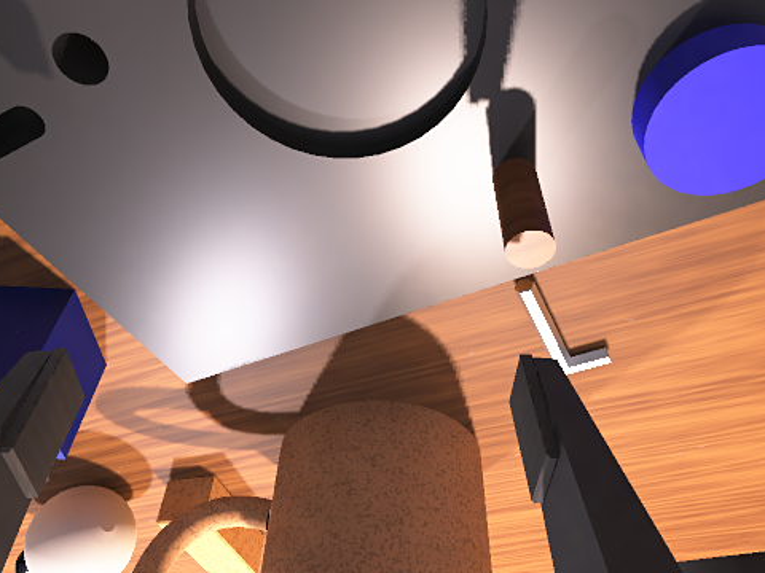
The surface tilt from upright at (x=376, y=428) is 0°.
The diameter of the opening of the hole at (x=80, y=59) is 1.0 centimetres.
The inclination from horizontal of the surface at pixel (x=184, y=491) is 90°.
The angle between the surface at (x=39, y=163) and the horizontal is 0°.
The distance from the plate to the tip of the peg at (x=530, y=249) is 2.2 centimetres.
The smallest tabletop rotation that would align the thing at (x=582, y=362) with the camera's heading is 29°.
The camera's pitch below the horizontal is 46°.
